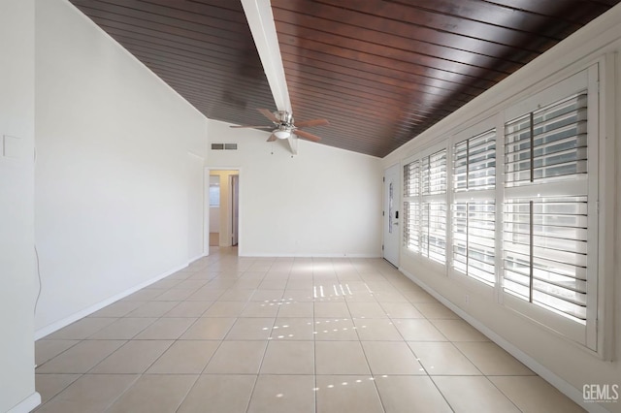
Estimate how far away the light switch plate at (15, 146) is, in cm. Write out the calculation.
Edges: (1, 147), (26, 147)
Physical span ≈ 14.6 cm
Span in pixels = 26 - 1 = 25 px
Focal length ≈ 270 px
Depth = focal length × physical span / span in pixels = 270 × 14.6 / 25 = 157.7 cm
